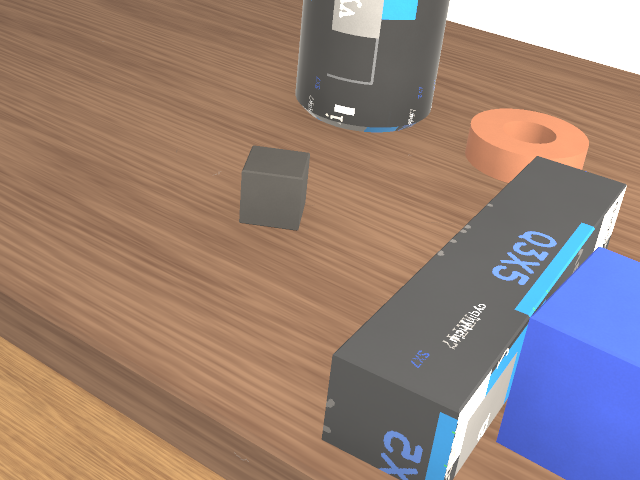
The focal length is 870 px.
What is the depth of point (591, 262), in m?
0.317
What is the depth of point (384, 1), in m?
0.490
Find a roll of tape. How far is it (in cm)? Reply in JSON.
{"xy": [515, 154], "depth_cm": 48.7}
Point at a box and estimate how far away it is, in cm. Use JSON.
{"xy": [464, 325], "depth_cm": 30.6}
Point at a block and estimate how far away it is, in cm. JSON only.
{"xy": [274, 187], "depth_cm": 41.7}
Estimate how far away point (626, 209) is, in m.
0.482
